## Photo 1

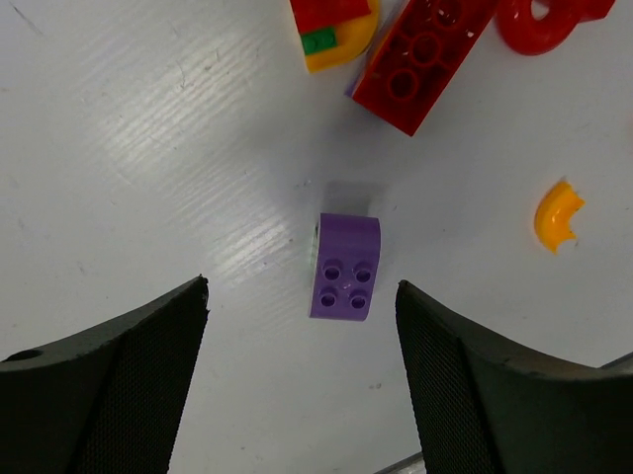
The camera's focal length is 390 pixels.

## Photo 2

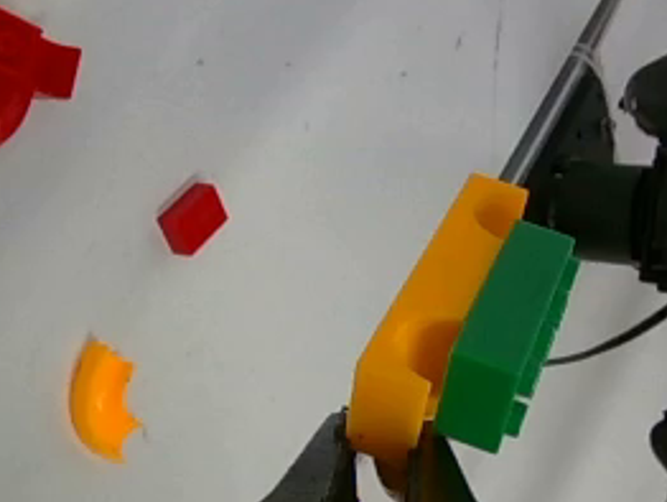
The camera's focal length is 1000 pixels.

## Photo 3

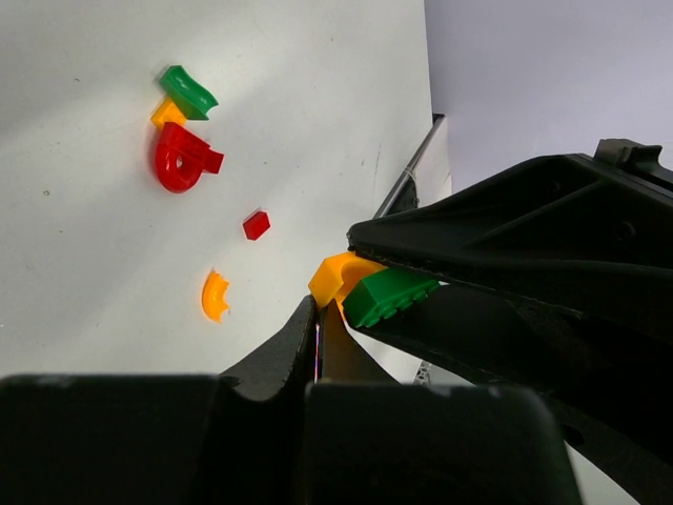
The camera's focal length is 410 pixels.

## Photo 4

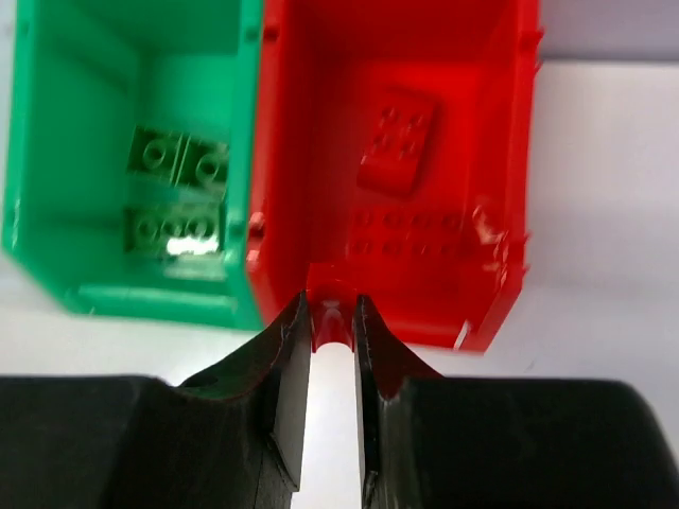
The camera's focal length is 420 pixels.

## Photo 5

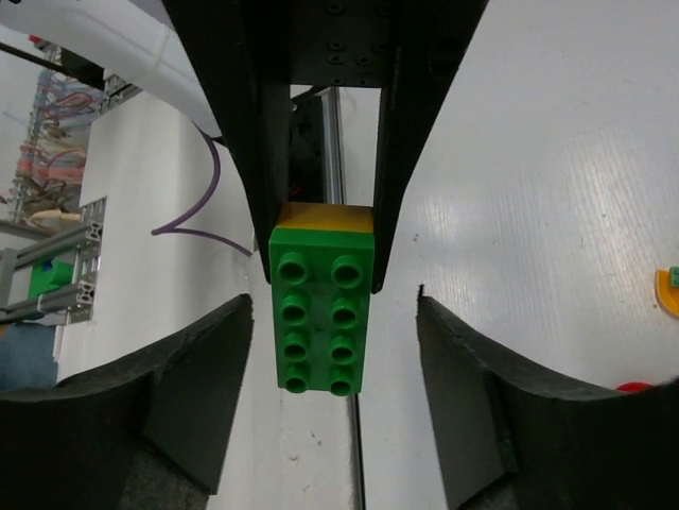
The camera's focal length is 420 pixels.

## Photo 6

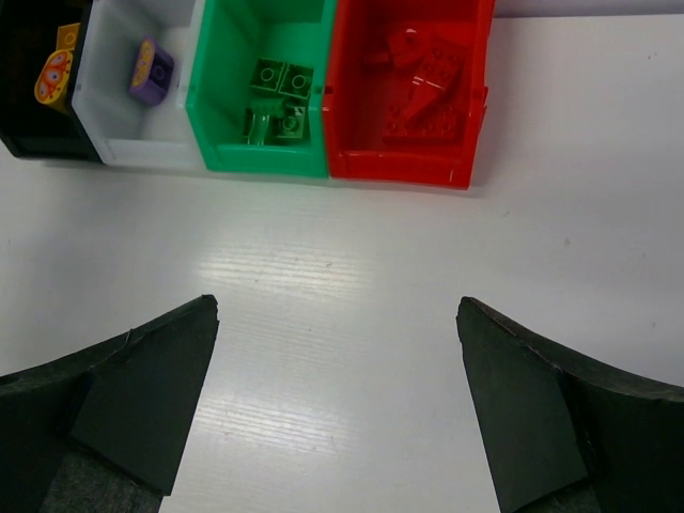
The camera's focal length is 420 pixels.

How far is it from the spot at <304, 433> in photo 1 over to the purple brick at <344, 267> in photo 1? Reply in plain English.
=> The distance is about 173 mm.
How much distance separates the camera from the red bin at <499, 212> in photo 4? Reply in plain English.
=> It's about 185 mm away.
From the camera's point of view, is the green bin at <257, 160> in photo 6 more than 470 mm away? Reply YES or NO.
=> NO
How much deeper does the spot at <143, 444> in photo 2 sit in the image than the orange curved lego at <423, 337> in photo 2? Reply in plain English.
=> Close to 241 mm.
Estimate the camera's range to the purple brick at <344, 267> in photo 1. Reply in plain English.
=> Close to 198 mm.
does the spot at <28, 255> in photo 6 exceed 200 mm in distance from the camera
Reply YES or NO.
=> YES
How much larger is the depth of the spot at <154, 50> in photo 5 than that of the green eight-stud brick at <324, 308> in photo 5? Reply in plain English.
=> About 227 mm further away.
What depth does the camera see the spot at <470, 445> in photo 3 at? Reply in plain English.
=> 30 mm, roughly.
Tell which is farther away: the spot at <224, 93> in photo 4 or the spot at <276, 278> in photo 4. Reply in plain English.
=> The spot at <224, 93> in photo 4, it's more distant.
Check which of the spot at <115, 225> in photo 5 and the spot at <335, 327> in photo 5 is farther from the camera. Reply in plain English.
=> The farther one is the spot at <115, 225> in photo 5.
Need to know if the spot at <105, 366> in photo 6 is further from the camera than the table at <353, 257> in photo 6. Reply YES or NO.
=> NO
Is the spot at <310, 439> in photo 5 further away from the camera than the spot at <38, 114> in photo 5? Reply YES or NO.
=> NO
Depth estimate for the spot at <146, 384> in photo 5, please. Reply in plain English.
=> Close to 75 mm.
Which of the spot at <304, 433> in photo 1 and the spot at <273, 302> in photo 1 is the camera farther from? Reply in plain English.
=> The spot at <304, 433> in photo 1 is the more distant one.
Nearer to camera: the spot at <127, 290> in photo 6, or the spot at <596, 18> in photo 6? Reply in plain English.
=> It looks like the spot at <596, 18> in photo 6 is nearer.
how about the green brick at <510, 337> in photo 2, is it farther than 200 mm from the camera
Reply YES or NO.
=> NO
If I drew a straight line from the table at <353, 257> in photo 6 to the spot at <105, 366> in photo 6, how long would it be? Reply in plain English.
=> ~306 mm
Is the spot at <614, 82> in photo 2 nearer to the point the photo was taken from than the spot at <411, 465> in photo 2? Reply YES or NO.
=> NO
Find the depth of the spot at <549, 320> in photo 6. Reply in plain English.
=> I'd say 343 mm.
